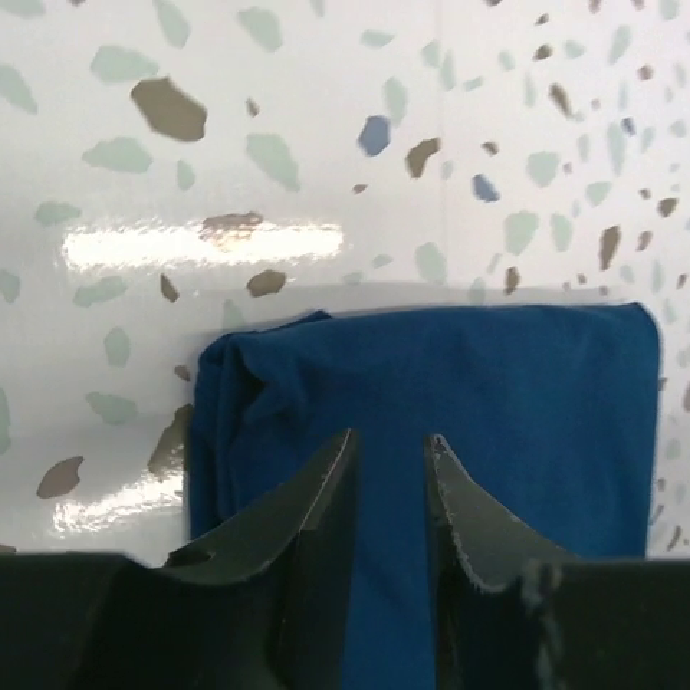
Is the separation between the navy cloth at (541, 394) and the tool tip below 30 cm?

yes

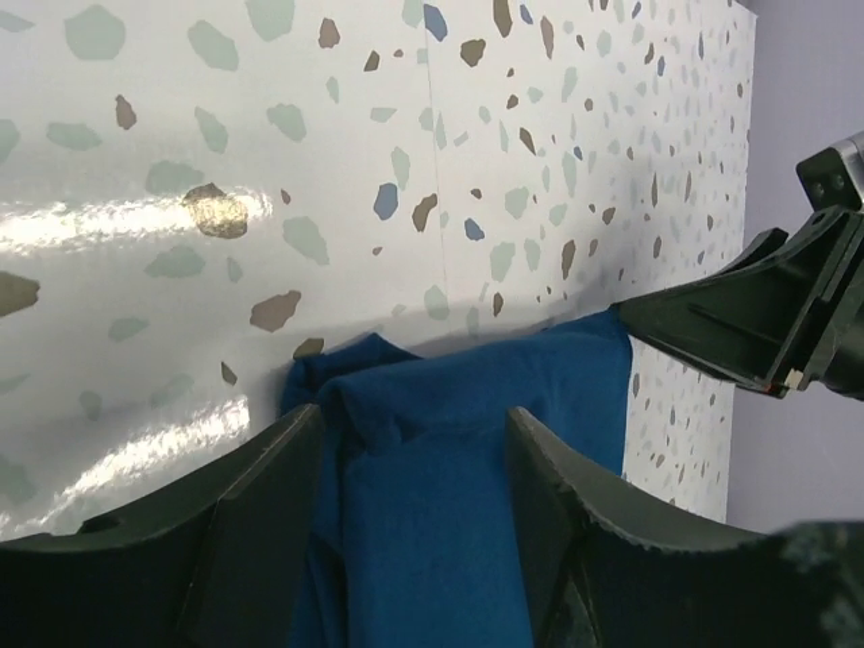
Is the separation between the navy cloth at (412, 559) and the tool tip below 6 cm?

no

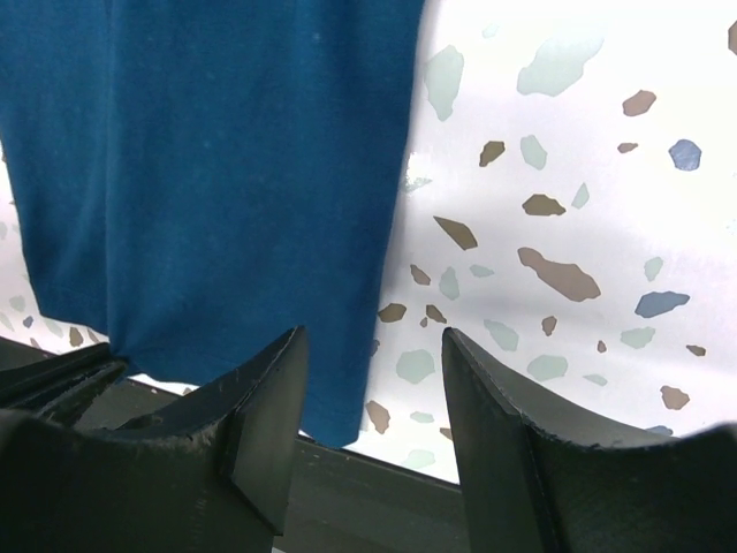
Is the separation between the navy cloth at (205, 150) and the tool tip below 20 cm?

yes

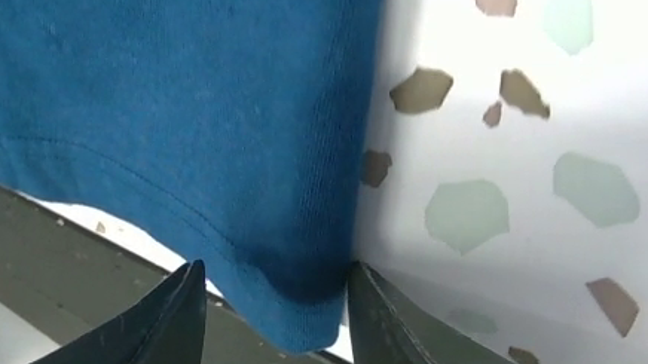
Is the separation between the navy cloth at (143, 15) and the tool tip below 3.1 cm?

no

